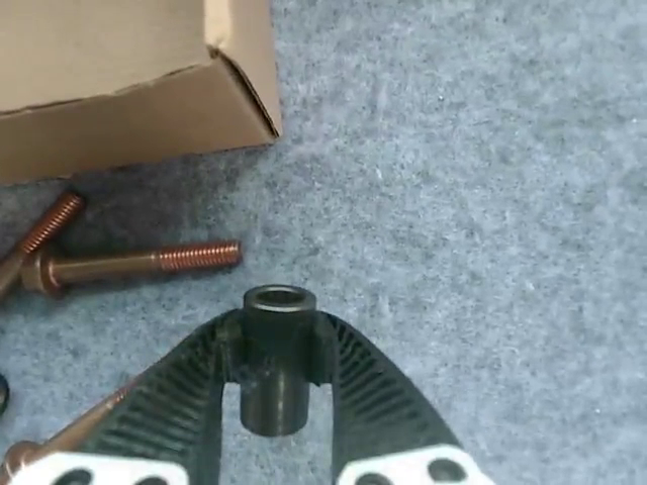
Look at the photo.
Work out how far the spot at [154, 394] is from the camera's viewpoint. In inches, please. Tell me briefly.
I'd say 3.6 in.
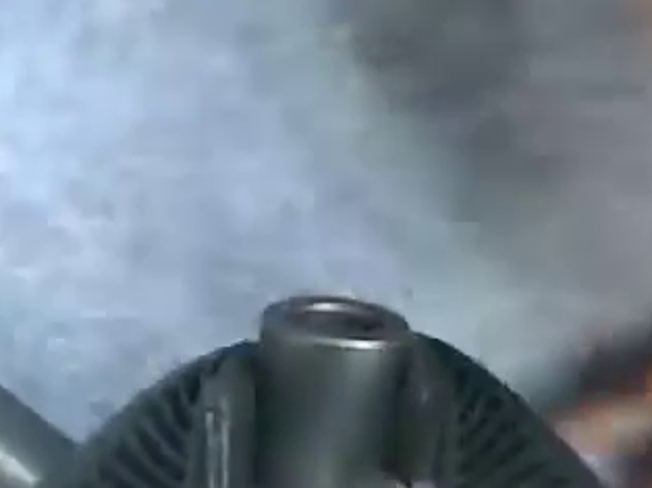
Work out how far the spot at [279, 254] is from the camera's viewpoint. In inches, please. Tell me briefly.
I'd say 5.7 in.
